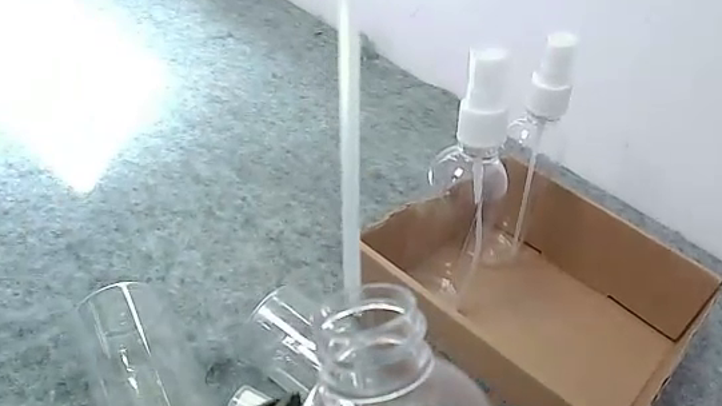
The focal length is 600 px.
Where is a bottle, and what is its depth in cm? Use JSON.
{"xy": [534, 138], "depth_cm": 34.8}
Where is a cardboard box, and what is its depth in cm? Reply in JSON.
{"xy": [575, 333], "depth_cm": 37.2}
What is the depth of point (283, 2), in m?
0.65
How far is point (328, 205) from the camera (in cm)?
41.0
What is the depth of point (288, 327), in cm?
32.4
